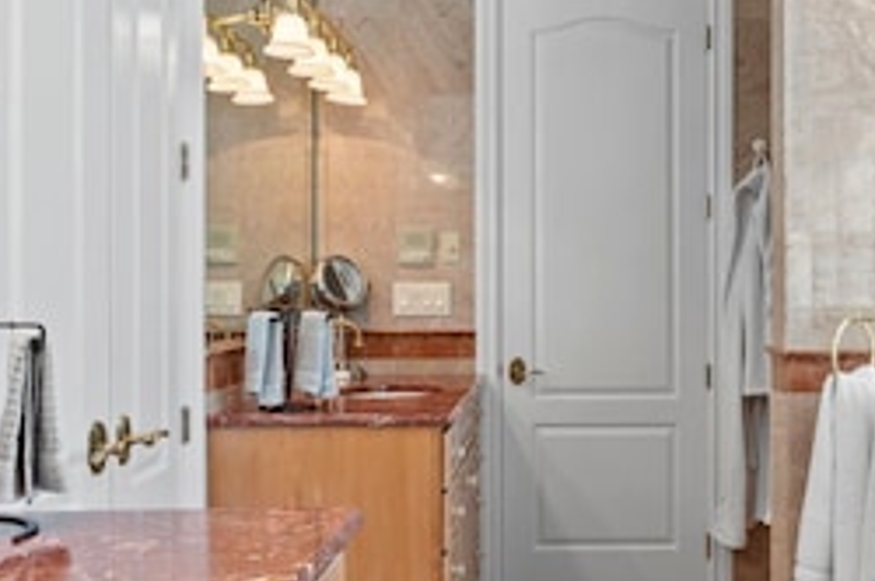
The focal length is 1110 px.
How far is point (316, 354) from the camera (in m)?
3.061
